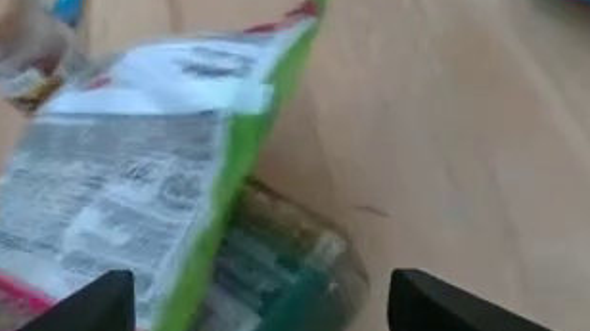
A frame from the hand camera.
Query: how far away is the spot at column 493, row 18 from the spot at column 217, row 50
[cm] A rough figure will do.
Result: Approx. 11 centimeters.
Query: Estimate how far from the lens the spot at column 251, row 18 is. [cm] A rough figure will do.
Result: Approx. 26 centimeters.
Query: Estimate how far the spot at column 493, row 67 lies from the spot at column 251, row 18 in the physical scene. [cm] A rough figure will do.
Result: Approx. 10 centimeters.
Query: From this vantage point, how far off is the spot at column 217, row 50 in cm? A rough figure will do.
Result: Approx. 16 centimeters.
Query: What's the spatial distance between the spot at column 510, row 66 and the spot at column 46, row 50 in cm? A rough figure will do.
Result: Approx. 17 centimeters.
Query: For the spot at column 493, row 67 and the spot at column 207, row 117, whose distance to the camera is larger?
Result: The spot at column 493, row 67.
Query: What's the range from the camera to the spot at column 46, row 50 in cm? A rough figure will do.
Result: Approx. 24 centimeters.
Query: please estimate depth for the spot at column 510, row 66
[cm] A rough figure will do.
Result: Approx. 22 centimeters.
